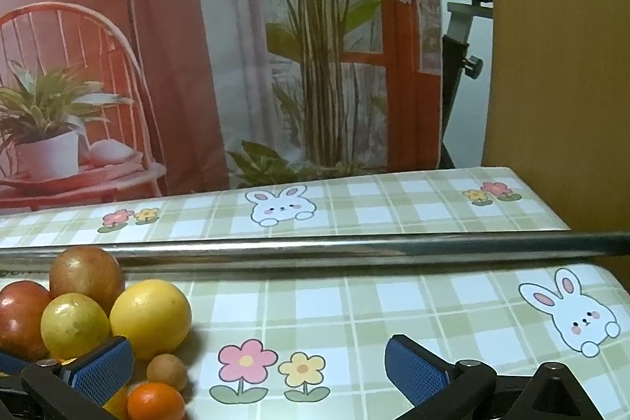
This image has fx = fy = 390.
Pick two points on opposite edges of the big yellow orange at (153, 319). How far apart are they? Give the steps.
Actual span ≈ 5.3 cm
Endpoints: (125, 291), (179, 345)
Span in the image = √((179 - 125)² + (345 - 291)²) = 76 px
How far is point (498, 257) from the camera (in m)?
0.291
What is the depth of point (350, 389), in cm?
22.9
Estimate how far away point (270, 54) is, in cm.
55.3
